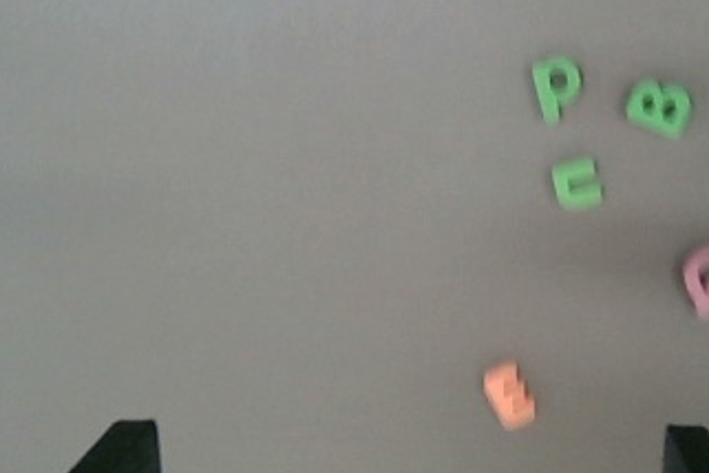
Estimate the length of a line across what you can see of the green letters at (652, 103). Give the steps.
Physical size ≈ 3.6 cm
Edges: (627, 93), (689, 117)
Apparent size = √((689 − 627)² + (117 − 93)²) = 66 px
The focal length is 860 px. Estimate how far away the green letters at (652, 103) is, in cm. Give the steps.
Depth = focal length × physical size / apparent size = 860 × 3.6 / 66 = 46.9 cm
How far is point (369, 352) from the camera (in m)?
0.507
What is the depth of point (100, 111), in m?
0.496
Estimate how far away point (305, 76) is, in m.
0.483
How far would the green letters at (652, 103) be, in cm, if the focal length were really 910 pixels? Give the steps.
Depth = focal length × physical size / apparent size = 910 × 3.6 / 66 = 49.6 cm
